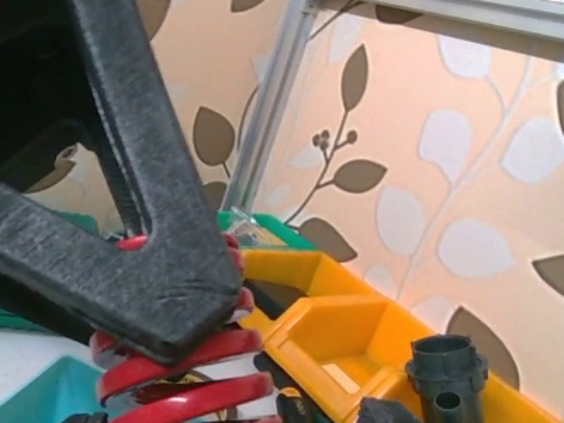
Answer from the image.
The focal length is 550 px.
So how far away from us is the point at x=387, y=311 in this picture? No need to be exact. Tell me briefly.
Estimated at 63 centimetres.
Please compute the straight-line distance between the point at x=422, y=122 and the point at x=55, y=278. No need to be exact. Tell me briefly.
Roughly 61 centimetres in a straight line.
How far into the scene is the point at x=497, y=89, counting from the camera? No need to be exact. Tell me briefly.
Depth: 58 centimetres.
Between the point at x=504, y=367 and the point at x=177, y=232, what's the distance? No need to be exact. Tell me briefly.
Close to 55 centimetres.
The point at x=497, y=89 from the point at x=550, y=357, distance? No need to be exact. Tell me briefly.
27 centimetres
